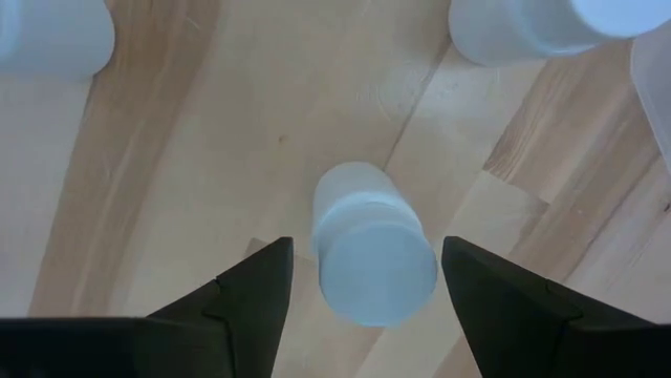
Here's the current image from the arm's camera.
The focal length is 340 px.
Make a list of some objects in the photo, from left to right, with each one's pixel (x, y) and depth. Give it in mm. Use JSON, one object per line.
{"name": "white plastic bottle", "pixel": [68, 39], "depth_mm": 118}
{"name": "white plastic bottle", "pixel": [377, 267], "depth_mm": 99}
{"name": "white plastic bottle", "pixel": [488, 33], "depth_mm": 119}

